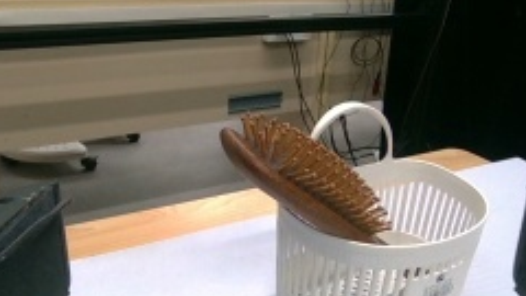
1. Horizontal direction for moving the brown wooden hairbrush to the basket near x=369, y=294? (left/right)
Right.
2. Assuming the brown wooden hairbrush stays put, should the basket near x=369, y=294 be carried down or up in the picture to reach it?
Up.
